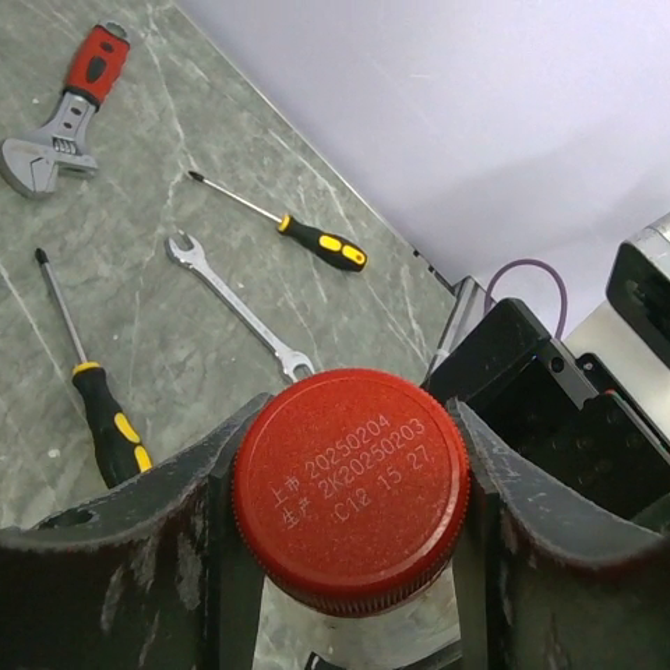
**The red cap or the spanner located at (187, 257): which one is farther away from the camera?**
the spanner

**What's the red cap's width (millimetres)? A rough figure will do.**
40 mm

